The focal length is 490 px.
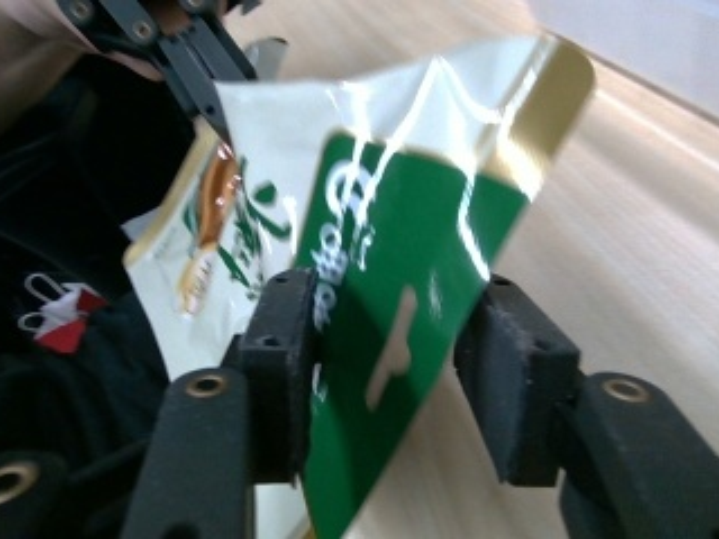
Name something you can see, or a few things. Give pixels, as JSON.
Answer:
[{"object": "pouch", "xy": [403, 326]}]

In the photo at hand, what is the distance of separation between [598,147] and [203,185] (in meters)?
0.15

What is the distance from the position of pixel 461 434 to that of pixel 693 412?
0.202 feet

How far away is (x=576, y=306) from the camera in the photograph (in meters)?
0.16

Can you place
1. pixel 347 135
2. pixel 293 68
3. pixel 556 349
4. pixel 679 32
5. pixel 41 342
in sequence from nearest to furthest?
pixel 556 349 < pixel 347 135 < pixel 679 32 < pixel 293 68 < pixel 41 342

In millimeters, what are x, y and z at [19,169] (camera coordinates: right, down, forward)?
(-257, -75, 355)

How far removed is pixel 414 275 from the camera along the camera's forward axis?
0.09 metres

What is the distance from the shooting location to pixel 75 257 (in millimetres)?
444

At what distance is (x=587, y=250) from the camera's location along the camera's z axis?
0.17 metres

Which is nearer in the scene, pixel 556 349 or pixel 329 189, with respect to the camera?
pixel 556 349

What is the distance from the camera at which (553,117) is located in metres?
0.08

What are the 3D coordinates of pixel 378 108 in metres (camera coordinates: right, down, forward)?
(0.004, -0.031, 0.096)

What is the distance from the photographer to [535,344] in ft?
0.23

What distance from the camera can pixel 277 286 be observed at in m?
0.09

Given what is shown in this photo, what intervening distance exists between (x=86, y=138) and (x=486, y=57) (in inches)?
14.69

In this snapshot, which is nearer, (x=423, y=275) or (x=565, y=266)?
(x=423, y=275)

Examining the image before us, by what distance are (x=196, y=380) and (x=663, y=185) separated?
0.539ft

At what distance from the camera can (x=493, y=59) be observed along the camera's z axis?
0.08 metres
